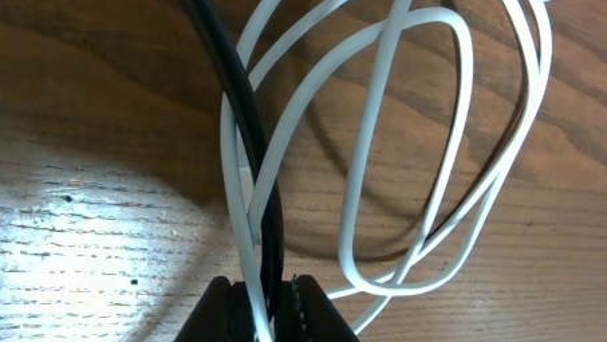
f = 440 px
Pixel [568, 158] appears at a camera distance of 16.4 centimetres.
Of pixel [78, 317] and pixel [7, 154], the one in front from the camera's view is pixel [7, 154].
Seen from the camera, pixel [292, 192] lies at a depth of 11.8 centimetres.
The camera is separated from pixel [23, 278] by 9.6 centimetres.
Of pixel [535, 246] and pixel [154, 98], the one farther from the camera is pixel [535, 246].
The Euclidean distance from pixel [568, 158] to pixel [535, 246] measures 3.7 centimetres.
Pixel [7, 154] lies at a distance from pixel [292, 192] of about 6.8 centimetres.
